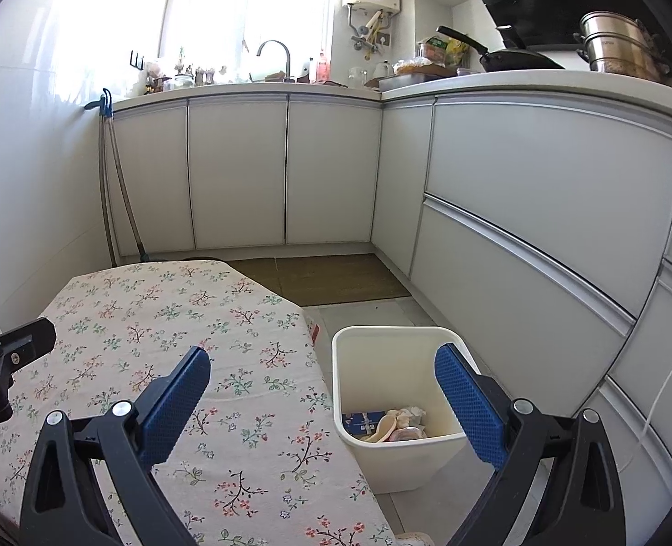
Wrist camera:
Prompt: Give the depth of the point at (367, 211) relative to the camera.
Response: The range from the camera to the point at (367, 211) is 126 centimetres.

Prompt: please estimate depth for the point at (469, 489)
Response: The estimated depth of the point at (469, 489) from the camera is 40 centimetres.

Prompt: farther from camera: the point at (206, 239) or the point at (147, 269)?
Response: Checking the point at (206, 239) against the point at (147, 269), the farther from the camera turns out to be the point at (206, 239).

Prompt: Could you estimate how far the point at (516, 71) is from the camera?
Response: The range from the camera to the point at (516, 71) is 38 centimetres.

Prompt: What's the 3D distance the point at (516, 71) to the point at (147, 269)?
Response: The 3D distance between the point at (516, 71) and the point at (147, 269) comes to 95 centimetres.

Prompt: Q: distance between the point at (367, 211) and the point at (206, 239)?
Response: Straight-line distance, the point at (367, 211) to the point at (206, 239): 73 centimetres.

